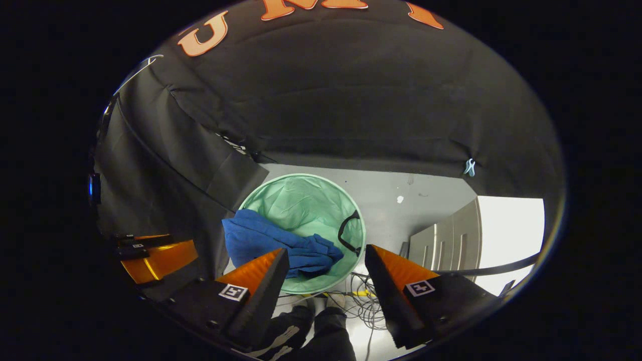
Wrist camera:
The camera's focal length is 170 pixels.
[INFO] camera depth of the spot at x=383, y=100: 56.0 cm
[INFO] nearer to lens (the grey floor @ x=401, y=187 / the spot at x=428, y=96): the spot at x=428, y=96
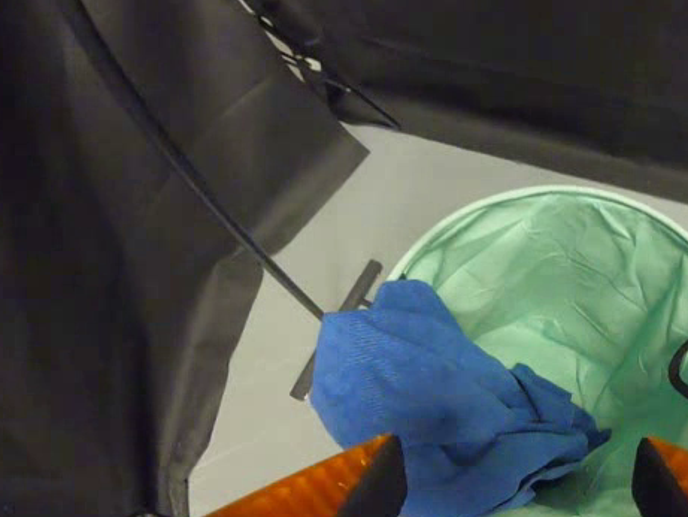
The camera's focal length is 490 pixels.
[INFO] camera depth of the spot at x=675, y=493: 8.9 cm
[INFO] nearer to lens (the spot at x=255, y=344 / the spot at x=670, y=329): the spot at x=670, y=329
